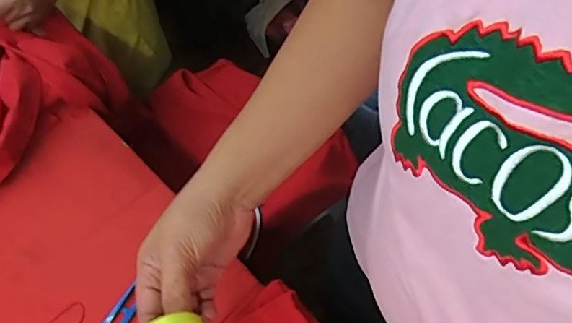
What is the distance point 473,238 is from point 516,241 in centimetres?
2.2

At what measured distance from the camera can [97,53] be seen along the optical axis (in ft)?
2.385

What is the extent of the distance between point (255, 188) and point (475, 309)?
0.638ft

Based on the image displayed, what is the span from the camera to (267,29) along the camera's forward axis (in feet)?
5.839

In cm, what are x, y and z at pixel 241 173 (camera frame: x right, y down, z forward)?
(-3.7, 0.9, 41.2)

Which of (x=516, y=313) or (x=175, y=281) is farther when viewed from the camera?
(x=175, y=281)

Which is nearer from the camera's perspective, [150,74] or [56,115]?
[56,115]

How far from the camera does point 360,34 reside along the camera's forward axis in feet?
1.359

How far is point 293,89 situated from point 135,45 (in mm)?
678

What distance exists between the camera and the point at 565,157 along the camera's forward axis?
205 millimetres

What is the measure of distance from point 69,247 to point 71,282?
0.043 metres

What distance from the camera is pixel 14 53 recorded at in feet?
2.196

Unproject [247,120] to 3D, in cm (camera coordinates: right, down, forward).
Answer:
(-3.2, -3.4, 41.8)

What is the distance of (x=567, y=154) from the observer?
0.668ft

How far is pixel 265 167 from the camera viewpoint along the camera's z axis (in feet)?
1.377

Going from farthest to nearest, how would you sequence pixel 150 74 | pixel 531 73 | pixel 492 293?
pixel 150 74, pixel 492 293, pixel 531 73

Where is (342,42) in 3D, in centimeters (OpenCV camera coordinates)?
(4.4, -9.5, 41.4)

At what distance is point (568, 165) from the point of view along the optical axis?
0.205 meters

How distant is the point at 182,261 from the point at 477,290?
203 mm

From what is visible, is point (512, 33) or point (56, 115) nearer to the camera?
point (512, 33)

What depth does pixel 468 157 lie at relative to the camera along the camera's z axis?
0.771 ft

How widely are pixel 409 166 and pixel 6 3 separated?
0.637 m

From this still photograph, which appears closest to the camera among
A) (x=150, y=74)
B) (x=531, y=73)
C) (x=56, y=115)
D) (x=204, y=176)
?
(x=531, y=73)
